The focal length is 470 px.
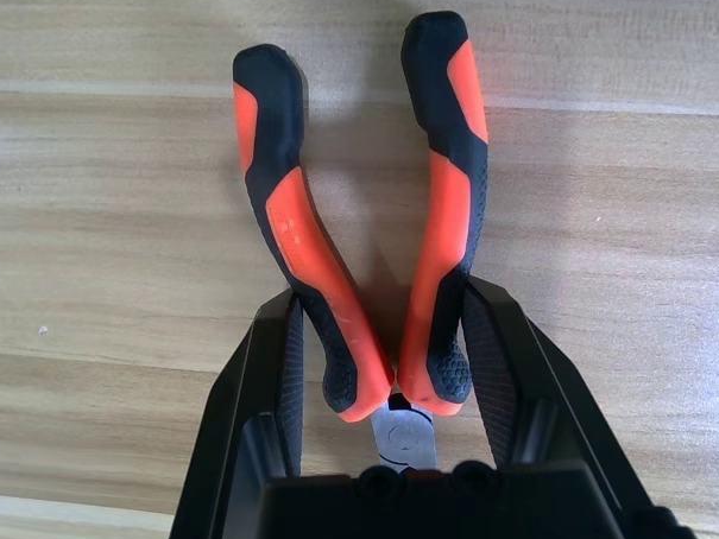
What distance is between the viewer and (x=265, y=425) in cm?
8.2

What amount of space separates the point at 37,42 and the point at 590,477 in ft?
0.546

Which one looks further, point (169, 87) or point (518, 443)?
point (169, 87)

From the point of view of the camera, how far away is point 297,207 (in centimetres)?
12.2

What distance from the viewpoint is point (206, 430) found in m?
0.080

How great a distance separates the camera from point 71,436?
6.52 inches

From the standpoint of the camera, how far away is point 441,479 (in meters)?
0.064

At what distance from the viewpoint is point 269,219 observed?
122 mm

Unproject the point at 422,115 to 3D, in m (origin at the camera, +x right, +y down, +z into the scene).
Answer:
(0.015, -0.038, 0.115)

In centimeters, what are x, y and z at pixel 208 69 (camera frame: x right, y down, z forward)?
(-4.1, -5.5, 12.7)

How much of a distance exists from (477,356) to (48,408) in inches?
5.94

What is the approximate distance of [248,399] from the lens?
0.084m

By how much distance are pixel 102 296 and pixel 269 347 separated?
8.2 centimetres

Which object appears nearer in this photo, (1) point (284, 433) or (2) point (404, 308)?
(1) point (284, 433)

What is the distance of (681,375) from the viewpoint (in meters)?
0.142

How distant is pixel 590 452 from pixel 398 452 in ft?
0.249

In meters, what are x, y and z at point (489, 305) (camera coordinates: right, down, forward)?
(0.029, 0.008, 0.106)

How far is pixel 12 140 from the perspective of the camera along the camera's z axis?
0.138 m

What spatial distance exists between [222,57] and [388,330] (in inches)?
3.59

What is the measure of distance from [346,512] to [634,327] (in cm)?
11.5
